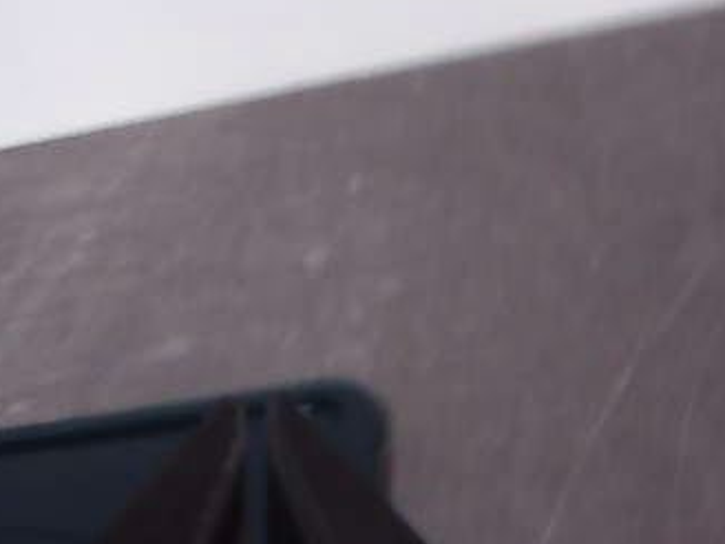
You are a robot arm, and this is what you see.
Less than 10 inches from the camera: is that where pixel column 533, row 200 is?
no
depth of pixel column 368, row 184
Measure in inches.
22.2
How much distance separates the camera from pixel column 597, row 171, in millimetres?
519
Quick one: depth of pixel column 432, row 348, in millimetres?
415
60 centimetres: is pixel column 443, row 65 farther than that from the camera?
yes
